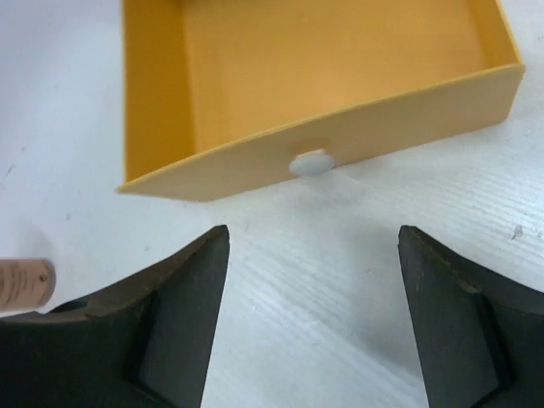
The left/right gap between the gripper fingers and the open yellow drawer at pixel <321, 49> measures 7 mm to the right.
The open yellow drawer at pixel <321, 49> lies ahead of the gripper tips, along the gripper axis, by 135 mm.
